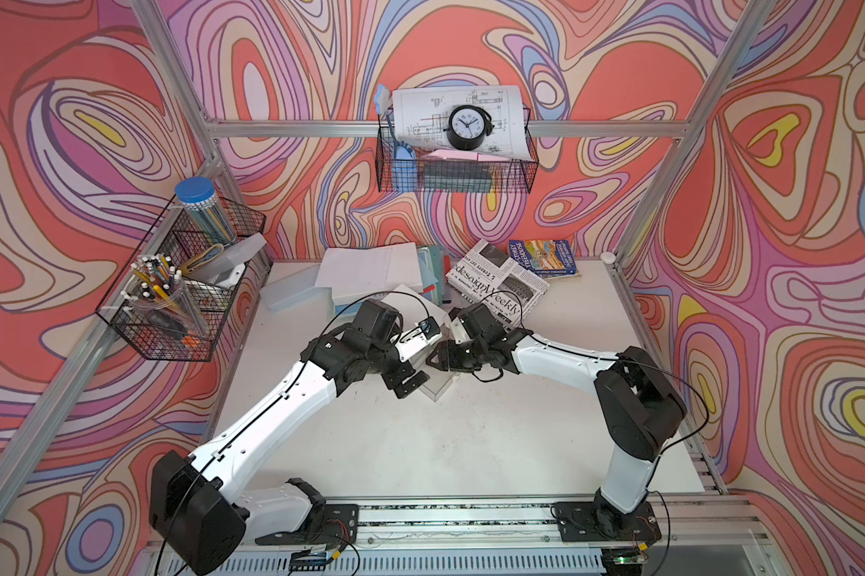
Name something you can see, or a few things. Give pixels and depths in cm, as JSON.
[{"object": "translucent plastic box", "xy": [289, 284], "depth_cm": 116.1}, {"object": "black round clock", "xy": [469, 126], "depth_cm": 81.2}, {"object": "clear cup with pens", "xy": [156, 286], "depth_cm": 57.1}, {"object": "white open notebook", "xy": [354, 275], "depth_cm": 110.9}, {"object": "black wire side basket", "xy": [172, 300], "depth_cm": 62.6}, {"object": "blue lid pencil jar", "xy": [197, 193], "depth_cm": 70.3}]
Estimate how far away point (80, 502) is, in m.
0.595
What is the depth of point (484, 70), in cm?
84.5
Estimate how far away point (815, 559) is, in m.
0.643
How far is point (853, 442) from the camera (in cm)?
57.5
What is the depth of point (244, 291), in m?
1.145
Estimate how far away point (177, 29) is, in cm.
76.1
